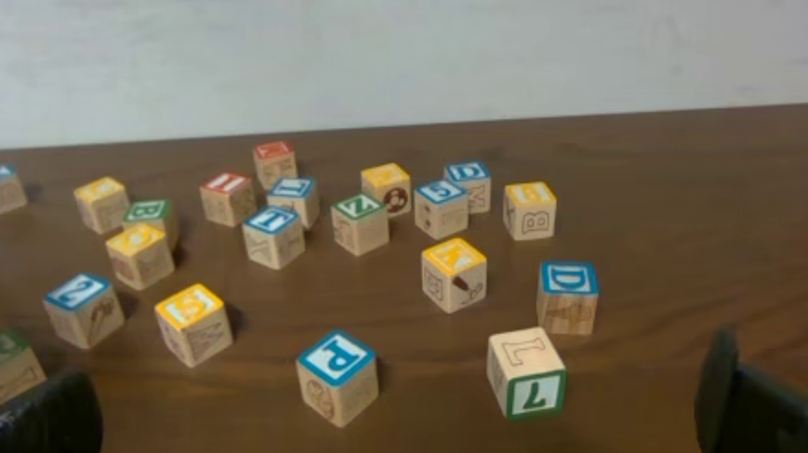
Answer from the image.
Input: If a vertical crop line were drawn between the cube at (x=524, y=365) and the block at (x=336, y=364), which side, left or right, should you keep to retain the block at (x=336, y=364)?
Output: left
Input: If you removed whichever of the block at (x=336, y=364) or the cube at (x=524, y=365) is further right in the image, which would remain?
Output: the block
